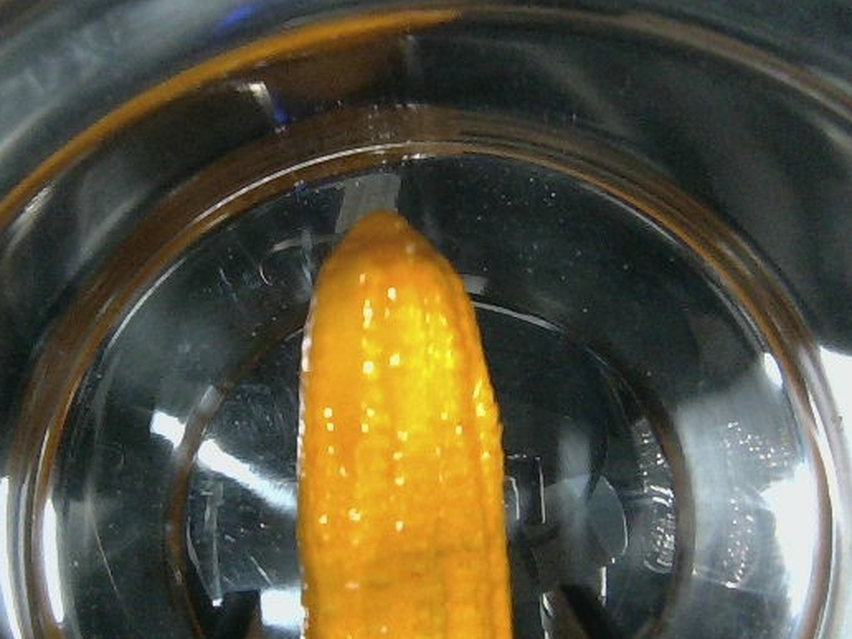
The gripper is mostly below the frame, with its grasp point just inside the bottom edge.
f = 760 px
sideways and up-down gripper shift to the corn: 0.1 cm to the left / 2.0 cm up
